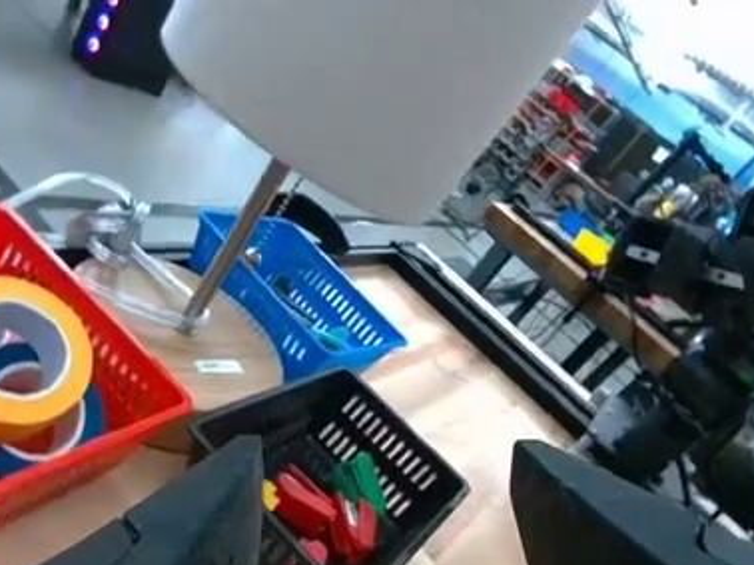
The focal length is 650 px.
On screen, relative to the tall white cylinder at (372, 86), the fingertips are lower.
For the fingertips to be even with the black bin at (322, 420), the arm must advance 0.30 m.
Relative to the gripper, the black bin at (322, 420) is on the left.
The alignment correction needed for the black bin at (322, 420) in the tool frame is 0.02 m left and 0.13 m down.
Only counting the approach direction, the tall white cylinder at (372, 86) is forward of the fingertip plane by 0.17 m.
